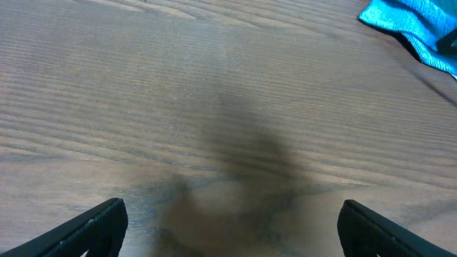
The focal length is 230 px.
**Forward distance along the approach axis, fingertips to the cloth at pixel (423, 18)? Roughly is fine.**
246 millimeters.

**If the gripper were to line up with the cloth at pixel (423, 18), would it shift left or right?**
Right.

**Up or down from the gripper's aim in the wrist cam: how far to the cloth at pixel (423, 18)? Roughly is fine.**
Up 69 millimeters.

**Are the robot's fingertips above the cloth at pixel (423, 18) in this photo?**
No.

